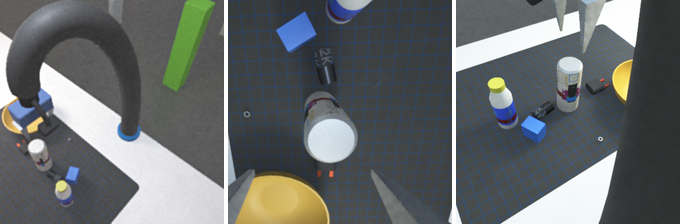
The real-world distance between the bowl at [281, 217] and the battery at [324, 65] is approximately 31 cm.
The real-world distance between the block at [296, 32] and the can at [328, 129] is approximately 14 cm.
The real-world distance between the point at [343, 86] and the nut at [246, 115] is approximately 17 cm.
The real-world distance between the point at [259, 100] and the point at [268, 193] is approximately 18 cm.
The real-world distance between the point at [447, 2] and the point at [260, 60] is approximately 28 cm.
The real-world distance between the point at [297, 98] and the point at [438, 178] is approximately 31 cm.
The battery at [324, 65] lies at roughly 26 cm from the camera.
Seen from the camera, the nut at [246, 115] lies at a depth of 28 cm.
